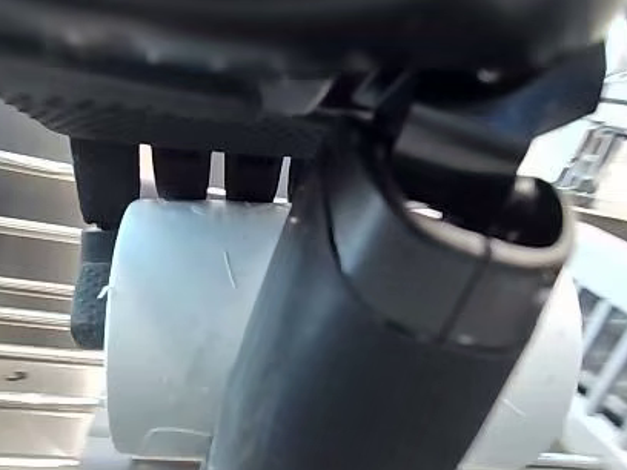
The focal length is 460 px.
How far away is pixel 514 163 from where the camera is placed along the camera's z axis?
67mm

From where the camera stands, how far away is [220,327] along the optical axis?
3.73 inches

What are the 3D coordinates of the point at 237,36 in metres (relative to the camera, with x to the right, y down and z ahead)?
(-0.009, -0.022, 0.051)

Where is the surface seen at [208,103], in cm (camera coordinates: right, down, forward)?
(-1.4, -1.7, 6.0)

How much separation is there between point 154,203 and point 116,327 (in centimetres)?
3.2

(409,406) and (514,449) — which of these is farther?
(514,449)

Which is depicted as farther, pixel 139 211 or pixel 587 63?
pixel 139 211

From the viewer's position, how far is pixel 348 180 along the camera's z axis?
0.059 metres

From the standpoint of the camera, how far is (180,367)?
0.093 metres

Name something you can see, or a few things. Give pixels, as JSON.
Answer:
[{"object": "cup", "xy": [174, 334]}]

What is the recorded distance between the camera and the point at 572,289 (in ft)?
0.375

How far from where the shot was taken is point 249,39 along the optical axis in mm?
52

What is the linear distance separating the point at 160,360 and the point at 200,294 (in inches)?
0.62

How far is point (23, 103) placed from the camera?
6.5 cm

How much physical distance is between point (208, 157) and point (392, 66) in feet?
0.198

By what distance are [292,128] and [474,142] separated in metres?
0.026

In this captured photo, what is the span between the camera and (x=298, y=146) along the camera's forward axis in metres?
0.078
